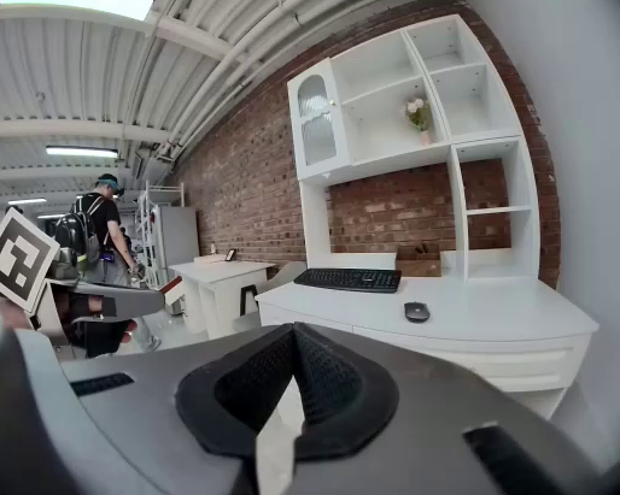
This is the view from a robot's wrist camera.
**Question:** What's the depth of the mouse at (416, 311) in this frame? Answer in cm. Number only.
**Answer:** 39.8

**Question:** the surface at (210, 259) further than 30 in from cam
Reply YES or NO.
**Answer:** YES

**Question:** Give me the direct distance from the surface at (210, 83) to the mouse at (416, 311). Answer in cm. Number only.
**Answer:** 225.1

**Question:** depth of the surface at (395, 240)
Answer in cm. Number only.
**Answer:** 98.4

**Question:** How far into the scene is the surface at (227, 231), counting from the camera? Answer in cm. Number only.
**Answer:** 194.9

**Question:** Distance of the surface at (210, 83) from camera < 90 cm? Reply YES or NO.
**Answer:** NO

